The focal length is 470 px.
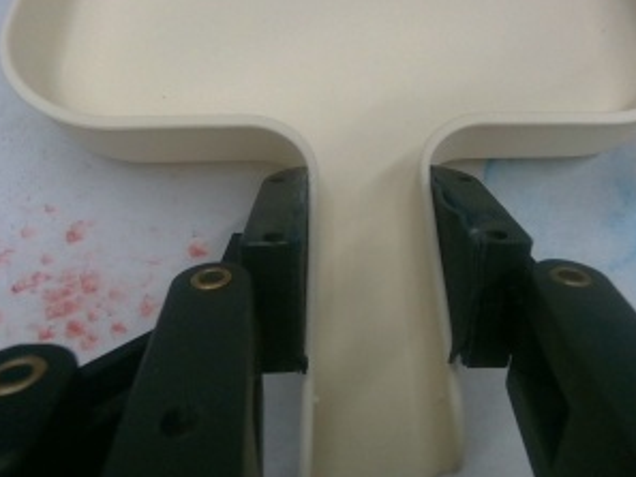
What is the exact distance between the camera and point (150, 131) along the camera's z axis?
10.0cm

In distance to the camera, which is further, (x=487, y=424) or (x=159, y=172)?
(x=159, y=172)

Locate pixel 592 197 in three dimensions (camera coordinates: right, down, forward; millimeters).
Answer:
(73, -11, 120)

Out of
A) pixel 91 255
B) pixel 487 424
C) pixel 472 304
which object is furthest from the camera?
pixel 91 255

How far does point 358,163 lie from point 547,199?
5.2cm

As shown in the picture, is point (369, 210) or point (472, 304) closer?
point (472, 304)

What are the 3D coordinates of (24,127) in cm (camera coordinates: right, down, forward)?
(-8.3, -3.2, 13.6)

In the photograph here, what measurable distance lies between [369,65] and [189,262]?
72 millimetres

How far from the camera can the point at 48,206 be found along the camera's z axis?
0.127m

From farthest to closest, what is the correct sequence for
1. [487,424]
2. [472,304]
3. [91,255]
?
1. [91,255]
2. [487,424]
3. [472,304]

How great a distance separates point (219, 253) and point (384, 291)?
0.143 feet

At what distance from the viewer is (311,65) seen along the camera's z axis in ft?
0.425

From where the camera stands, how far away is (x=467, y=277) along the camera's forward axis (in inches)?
2.99

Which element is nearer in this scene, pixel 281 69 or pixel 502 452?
pixel 502 452

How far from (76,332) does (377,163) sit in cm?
8.5

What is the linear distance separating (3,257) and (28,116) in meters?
0.042

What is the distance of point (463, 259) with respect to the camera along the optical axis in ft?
0.256

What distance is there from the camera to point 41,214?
0.127 m

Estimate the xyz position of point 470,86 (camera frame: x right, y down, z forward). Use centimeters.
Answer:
(4.2, -4.2, 12.6)

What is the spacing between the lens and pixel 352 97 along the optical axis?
125mm

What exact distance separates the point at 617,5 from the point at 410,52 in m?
0.062

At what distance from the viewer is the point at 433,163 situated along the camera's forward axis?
4.12 inches

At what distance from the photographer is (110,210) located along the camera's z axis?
4.95 inches
